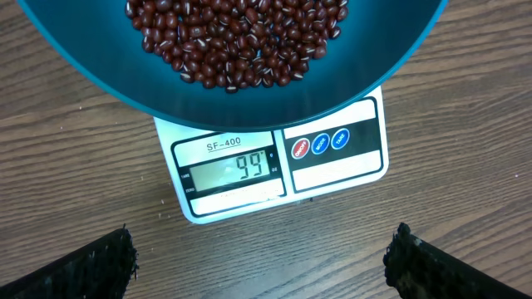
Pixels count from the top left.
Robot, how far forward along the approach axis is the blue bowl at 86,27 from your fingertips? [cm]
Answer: approximately 5.2 cm
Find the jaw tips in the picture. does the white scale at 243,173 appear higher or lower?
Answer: higher
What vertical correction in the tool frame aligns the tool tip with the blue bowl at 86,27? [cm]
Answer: up by 6.9 cm
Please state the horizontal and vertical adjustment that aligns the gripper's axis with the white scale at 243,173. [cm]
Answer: left by 1.6 cm, down by 2.4 cm
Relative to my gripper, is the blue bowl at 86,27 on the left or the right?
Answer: left
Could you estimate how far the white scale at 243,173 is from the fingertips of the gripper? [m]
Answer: approximately 0.095 m
